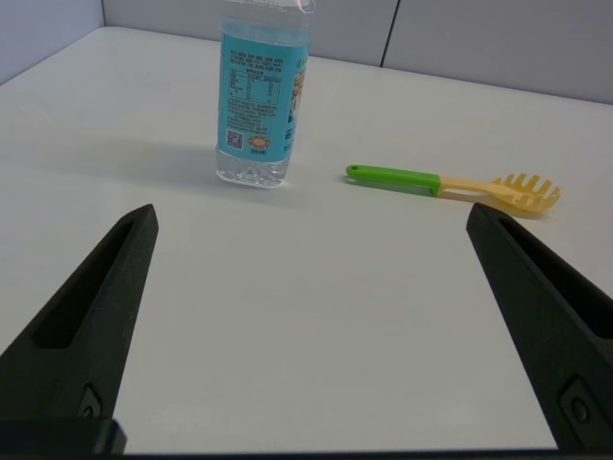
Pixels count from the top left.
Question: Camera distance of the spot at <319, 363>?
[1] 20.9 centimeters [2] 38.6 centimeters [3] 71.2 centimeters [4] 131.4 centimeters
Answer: [1] 20.9 centimeters

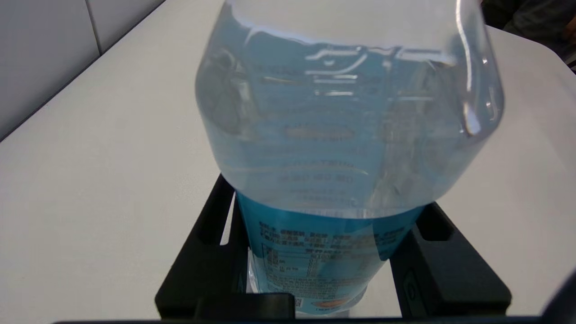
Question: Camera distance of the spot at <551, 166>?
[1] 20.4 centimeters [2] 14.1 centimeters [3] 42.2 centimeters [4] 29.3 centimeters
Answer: [4] 29.3 centimeters

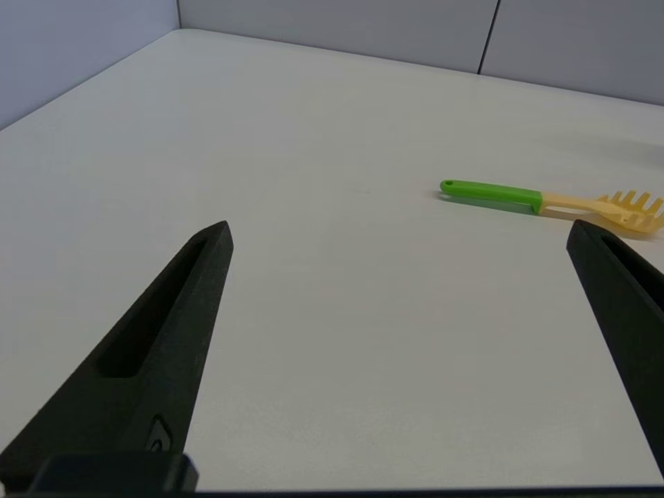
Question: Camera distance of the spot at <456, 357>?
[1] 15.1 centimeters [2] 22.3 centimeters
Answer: [2] 22.3 centimeters

